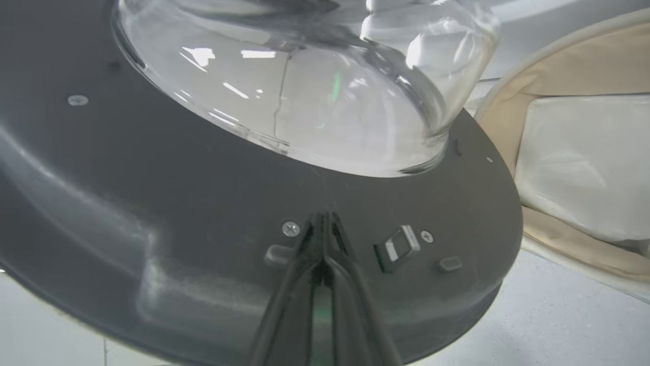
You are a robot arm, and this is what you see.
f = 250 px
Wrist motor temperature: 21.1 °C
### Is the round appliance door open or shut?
Open

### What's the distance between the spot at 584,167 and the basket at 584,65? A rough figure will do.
Roughly 6 inches.

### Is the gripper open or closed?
The gripper is closed.

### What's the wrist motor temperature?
21.1 °C

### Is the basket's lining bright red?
No, the basket's lining is beige.

